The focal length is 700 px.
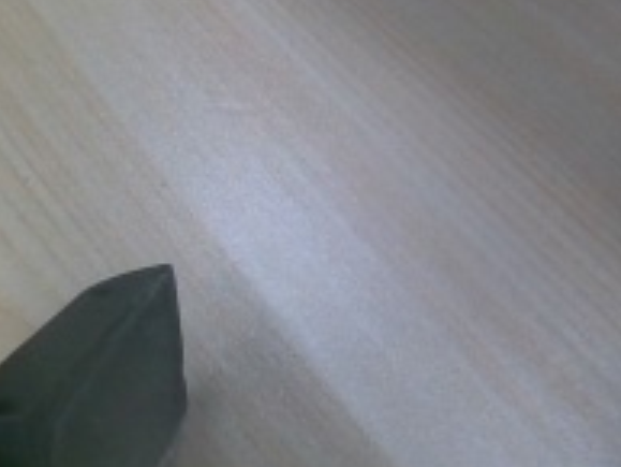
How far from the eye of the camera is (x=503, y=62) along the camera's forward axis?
13.2 centimetres

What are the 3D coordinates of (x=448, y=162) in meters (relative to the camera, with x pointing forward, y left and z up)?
(0.122, -0.024, 0.012)

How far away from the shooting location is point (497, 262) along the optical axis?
0.363ft

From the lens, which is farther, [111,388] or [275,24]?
[275,24]

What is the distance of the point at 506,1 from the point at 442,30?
0.051 ft

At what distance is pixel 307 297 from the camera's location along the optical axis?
0.365ft

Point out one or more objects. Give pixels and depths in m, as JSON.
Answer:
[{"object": "table", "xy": [358, 120], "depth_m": 0.129}]

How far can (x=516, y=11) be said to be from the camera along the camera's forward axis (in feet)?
0.456

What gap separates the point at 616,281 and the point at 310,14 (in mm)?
80

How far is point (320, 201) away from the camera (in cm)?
12.1

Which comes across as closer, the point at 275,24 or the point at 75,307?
the point at 75,307

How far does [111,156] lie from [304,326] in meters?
0.049

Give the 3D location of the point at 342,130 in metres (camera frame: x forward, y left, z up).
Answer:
(0.128, -0.006, 0.019)

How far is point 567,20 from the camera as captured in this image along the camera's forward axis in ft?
0.447

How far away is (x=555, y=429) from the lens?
0.095 m

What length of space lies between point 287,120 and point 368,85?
1.7 centimetres

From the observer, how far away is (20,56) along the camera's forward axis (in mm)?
146
